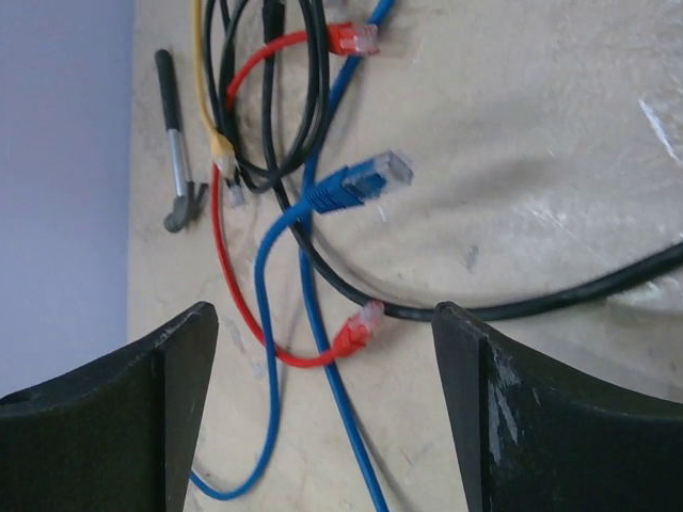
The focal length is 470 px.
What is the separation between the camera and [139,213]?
0.516 metres

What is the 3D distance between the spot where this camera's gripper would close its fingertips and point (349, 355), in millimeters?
79

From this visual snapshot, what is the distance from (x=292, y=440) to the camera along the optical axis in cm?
29.3

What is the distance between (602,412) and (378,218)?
0.512 ft

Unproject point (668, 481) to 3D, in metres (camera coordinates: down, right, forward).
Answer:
(0.030, 0.043, 0.062)

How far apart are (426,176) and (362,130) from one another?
0.048 metres

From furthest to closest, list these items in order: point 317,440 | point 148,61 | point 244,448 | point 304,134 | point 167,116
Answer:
point 148,61 → point 167,116 → point 244,448 → point 317,440 → point 304,134

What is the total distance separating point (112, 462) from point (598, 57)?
175 millimetres

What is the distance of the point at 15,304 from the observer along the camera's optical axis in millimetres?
533

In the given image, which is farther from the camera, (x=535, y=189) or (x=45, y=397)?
(x=535, y=189)

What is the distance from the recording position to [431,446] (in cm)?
20.5

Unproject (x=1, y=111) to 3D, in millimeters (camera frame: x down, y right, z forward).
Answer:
(-154, -362, 480)

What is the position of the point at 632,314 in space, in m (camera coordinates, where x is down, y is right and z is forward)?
(0.018, 0.089, 0.142)

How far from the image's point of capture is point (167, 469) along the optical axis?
116mm

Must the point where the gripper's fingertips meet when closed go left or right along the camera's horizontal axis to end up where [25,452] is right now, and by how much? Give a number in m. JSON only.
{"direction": "left", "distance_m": 0.043}

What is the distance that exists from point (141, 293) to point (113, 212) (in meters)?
0.122

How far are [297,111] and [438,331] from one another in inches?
6.73

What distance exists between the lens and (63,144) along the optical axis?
522 millimetres

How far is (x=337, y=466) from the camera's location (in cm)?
25.9

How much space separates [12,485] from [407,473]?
0.184 m

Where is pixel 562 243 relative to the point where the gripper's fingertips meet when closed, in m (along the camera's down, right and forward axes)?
(-0.032, 0.080, 0.010)

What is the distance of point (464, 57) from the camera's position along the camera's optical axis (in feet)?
0.604

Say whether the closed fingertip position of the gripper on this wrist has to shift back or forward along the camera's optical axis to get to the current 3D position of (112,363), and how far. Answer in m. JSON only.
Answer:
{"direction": "back", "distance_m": 0.043}

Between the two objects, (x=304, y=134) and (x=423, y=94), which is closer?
(x=423, y=94)

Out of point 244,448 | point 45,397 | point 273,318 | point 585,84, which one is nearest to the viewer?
point 45,397

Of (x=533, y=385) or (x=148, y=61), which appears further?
(x=148, y=61)

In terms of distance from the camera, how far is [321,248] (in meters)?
0.260
